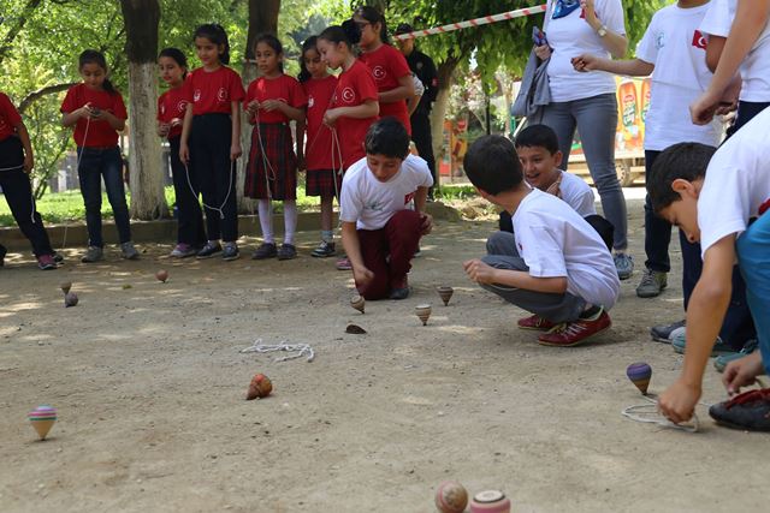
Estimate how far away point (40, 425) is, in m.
3.322
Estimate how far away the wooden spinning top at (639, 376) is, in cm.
343.8
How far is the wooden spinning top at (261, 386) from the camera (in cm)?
375.2
